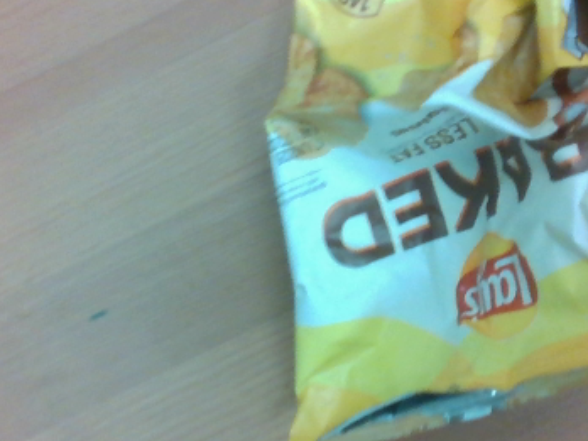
[request] What is the depth value of pixel (381,416)? Answer in meters. Round it.
[reply] Somewhere near 0.29 meters.
[request] Please tell me the depth of pixel (269,337) as seen from the camera. Answer in meters. Round it.
[reply] It's about 0.31 meters away.
[request] Report the depth value at pixel (17,394). Answer in meters. Round it.
[reply] The depth is 0.31 meters.
[request] depth of pixel (110,436)
Answer in meters. Round it.
[reply] Depth: 0.31 meters.
